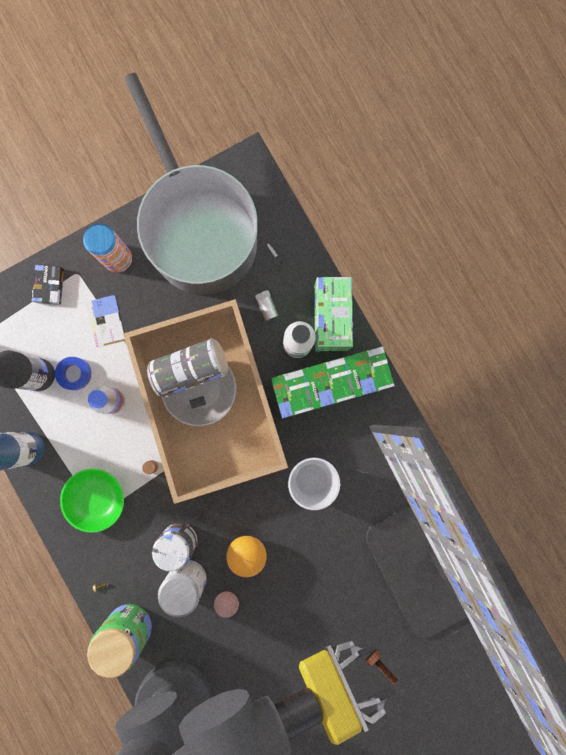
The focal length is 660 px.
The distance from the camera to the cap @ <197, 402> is 1165 millimetres.
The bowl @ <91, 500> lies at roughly 1169 millimetres from the camera.
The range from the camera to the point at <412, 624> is 1161 millimetres.
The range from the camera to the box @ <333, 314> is 1127 millimetres.
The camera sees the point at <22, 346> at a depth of 1188 millimetres.
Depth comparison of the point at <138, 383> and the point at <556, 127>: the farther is the point at <556, 127>.
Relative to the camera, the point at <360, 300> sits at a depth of 2010 millimetres.
